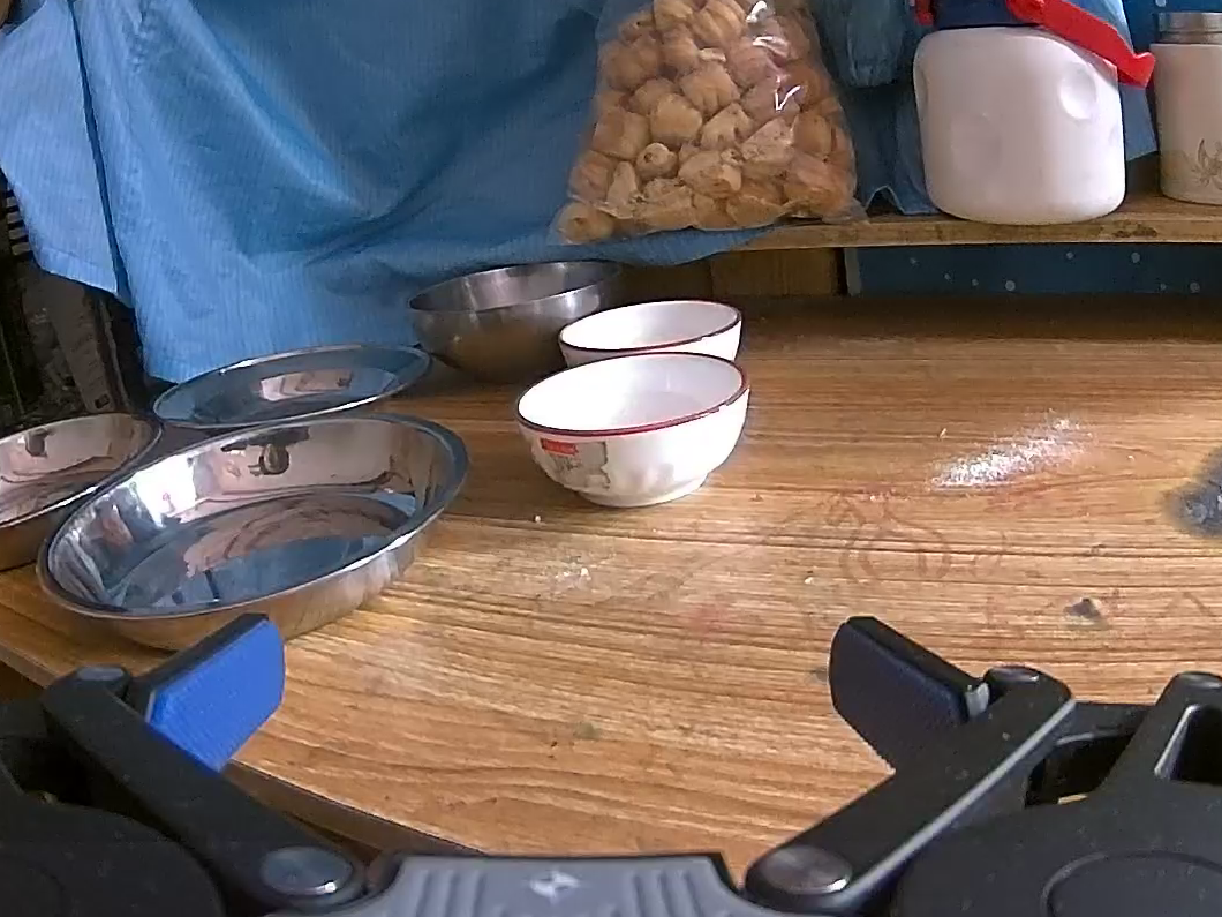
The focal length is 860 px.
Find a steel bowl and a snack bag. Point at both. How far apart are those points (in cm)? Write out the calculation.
Steel bowl: at (508, 314), depth ≈ 46.1 cm
Snack bag: at (706, 111), depth ≈ 42.3 cm
Gap in the image plane ≈ 14.7 cm
Depth gap = 46.1 - 42.3 = 3.8 cm
Distance = √(gap in the image plane² + depth gap²) = √(14.7² + 3.8²) = 15.2 cm
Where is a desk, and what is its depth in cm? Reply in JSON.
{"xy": [774, 596], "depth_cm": 28.6}
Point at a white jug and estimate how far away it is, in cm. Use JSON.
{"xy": [1017, 99], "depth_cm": 32.2}
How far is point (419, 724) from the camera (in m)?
0.26
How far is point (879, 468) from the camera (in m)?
0.34
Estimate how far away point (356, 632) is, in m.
0.30
